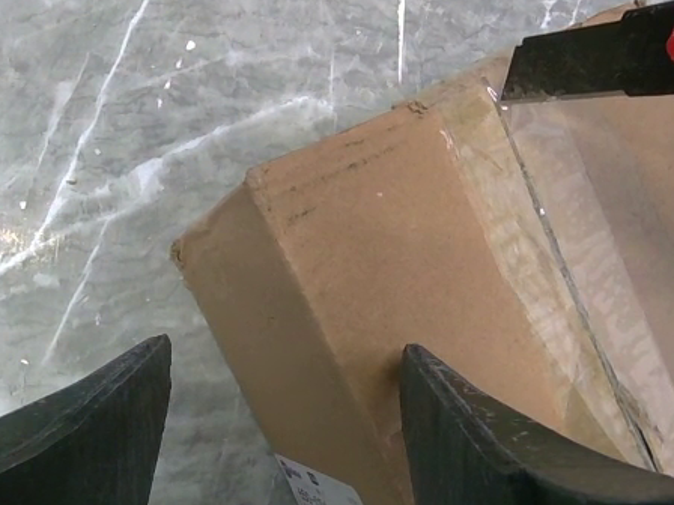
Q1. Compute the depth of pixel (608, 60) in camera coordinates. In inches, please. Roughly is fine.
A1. Its depth is about 6 in.

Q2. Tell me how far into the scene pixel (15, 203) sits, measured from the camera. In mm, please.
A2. The camera is 211 mm from pixel (15, 203).

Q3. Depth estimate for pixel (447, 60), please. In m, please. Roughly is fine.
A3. It's 0.31 m away.

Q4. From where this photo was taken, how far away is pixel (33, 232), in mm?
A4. Pixel (33, 232) sits about 213 mm away.

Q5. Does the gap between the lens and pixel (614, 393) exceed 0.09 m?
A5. Yes

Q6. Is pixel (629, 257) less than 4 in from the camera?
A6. No

